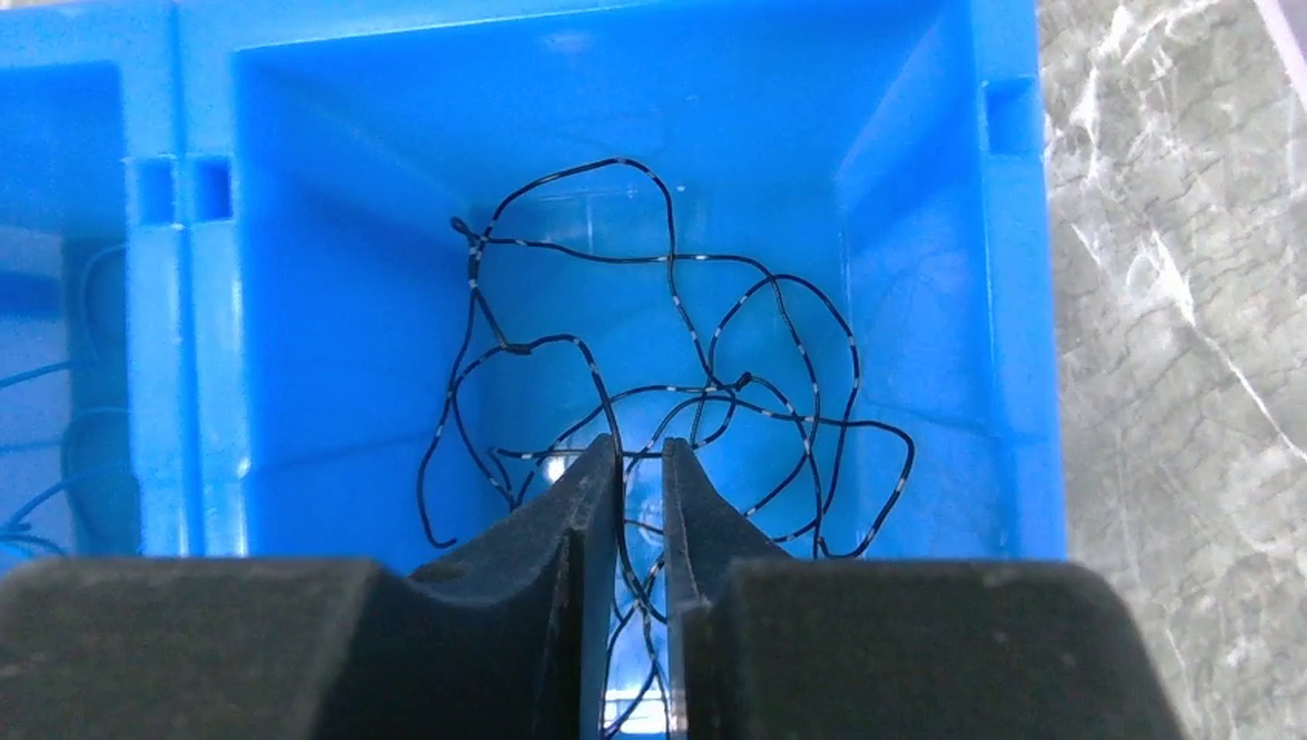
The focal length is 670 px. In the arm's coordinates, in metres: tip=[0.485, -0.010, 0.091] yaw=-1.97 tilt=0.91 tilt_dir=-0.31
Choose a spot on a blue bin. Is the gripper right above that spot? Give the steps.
Blue bin: at (97, 378)
Going straight down, the gripper lands at: (673, 431)
Offset right in the image ~ -0.210 m
Offset up in the image ~ 0.018 m
Image right, in the arm's axes = (cos(yaw), sin(yaw)) = (cos(-1.97), sin(-1.97)) = (-0.389, -0.921)
Image up, in the arm's axes = (-sin(yaw), cos(yaw)) = (0.921, -0.389)
Move = offset right * image right + offset up * image up = -0.210 * (-0.389, -0.921) + 0.018 * (0.921, -0.389) = (0.098, 0.186) m
Target = tip + move = (0.485, -0.010) + (0.098, 0.186) = (0.583, 0.176) m
Length of the move = sqrt(0.098**2 + 0.186**2) = 0.210 m
Lined up (within 0.02 m)? 0.210 >= 0.02, so no
